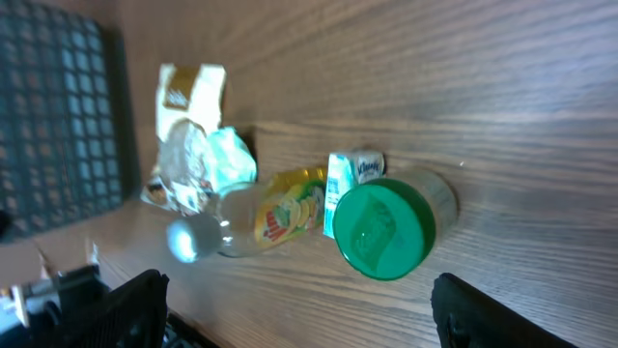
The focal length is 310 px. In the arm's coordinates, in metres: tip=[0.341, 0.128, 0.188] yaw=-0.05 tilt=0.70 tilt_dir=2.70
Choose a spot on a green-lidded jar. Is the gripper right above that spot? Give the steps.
Green-lidded jar: at (396, 213)
Spot straight below the gripper: (458, 183)
Gap right in the picture ≈ -0.018 m
Gap up in the picture ≈ -0.008 m
Picture right, in the arm's axes = (cos(yaw), sin(yaw)) = (cos(-0.05), sin(-0.05)) = (0.999, -0.050)
Picture up, in the arm's axes = (-sin(yaw), cos(yaw)) = (0.050, 0.999)
Move = gap right * picture right + gap up * picture up = -0.018 * (0.999, -0.050) + (-0.008) * (0.050, 0.999) = (-0.018, -0.007) m
New position = tip + move = (0.341, 0.128) + (-0.018, -0.007) = (0.323, 0.121) m
Length of the move = sqrt((-0.018)^2 + (-0.007)^2) = 0.019 m
Lined up (within 0.02 m)? 0.019 < 0.02, so yes
